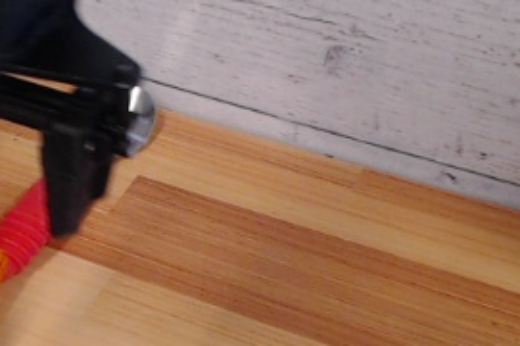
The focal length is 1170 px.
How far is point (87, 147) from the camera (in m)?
0.346
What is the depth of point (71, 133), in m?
0.342
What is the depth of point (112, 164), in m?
0.379
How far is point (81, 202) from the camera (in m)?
0.365
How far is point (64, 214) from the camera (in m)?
0.371
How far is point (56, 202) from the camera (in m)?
0.368
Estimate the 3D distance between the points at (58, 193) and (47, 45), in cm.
4.6
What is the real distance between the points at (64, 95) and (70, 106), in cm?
1.2
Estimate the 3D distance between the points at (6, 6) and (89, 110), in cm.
3.9
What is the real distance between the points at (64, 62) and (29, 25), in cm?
1.6
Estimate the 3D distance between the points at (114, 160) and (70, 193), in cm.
2.4
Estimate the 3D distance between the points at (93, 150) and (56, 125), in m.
0.014
